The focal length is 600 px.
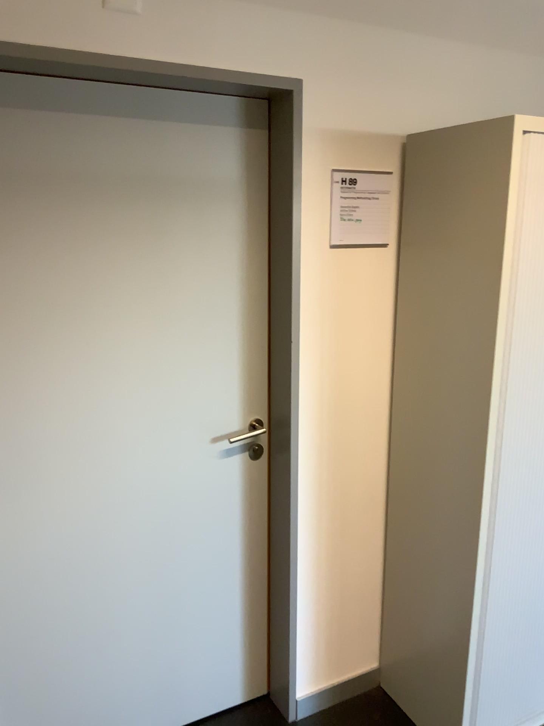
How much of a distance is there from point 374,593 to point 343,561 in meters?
0.22

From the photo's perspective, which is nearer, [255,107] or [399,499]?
[255,107]

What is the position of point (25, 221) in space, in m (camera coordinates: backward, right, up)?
(-1.49, -0.61, 0.33)

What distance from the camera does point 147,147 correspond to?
1600 mm

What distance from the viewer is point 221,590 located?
78.2 inches

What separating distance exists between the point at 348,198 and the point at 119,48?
74 cm

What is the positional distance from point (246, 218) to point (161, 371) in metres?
0.51

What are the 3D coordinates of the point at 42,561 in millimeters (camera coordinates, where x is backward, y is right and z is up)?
(-1686, -639, -577)

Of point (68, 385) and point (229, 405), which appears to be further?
point (229, 405)

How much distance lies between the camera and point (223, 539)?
1957 mm

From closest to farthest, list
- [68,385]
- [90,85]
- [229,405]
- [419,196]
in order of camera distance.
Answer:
[90,85], [68,385], [419,196], [229,405]

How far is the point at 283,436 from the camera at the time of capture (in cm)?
186

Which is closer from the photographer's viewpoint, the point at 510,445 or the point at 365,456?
the point at 510,445

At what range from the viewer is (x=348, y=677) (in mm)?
2141

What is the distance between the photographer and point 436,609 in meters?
1.87

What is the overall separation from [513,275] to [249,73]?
84cm

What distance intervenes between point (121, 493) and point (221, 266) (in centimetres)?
72

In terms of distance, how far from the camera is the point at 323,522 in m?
1.95

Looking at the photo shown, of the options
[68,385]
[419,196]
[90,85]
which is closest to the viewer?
[90,85]

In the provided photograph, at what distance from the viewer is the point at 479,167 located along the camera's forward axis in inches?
60.8

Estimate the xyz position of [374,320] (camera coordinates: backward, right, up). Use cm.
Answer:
(-189, 32, 11)

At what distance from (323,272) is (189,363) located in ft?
1.56

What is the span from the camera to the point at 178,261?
1.70 meters
